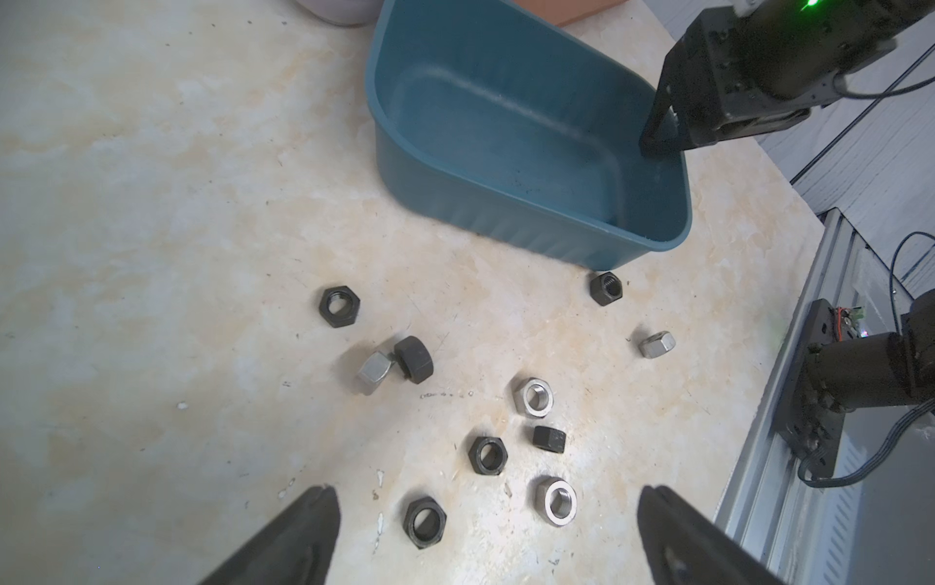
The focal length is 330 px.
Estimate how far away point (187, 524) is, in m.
0.148
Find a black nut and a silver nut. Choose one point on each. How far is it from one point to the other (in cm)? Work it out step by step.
Black nut: pixel (424, 514), depth ~ 18.1 cm
Silver nut: pixel (554, 500), depth ~ 20.8 cm
Difference across the image ~ 7.9 cm
Depth difference = 20.8 - 18.1 = 2.7 cm
Straight-line distance = sqrt(difference across the image**2 + depth difference**2) = sqrt(7.9**2 + 2.7**2) = 8.3 cm
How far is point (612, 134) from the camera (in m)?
0.310
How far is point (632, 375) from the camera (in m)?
0.265
